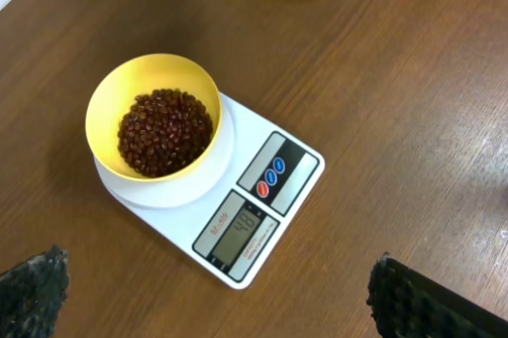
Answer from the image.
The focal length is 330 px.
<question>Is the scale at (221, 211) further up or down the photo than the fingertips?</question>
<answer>Up</answer>
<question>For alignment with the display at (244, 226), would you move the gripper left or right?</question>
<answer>Right</answer>
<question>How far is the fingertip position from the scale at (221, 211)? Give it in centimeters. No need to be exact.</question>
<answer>About 22 cm</answer>
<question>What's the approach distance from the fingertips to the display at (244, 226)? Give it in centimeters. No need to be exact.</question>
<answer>About 18 cm</answer>
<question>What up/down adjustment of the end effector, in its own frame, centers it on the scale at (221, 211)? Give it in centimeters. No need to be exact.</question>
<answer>Down 11 cm</answer>
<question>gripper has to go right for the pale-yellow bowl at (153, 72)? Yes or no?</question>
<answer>No</answer>
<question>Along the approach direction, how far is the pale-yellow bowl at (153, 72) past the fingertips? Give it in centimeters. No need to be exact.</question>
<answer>About 25 cm</answer>
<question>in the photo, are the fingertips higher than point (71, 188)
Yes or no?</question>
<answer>No</answer>
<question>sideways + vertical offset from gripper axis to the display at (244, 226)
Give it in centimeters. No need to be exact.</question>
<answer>Right 2 cm; down 12 cm</answer>
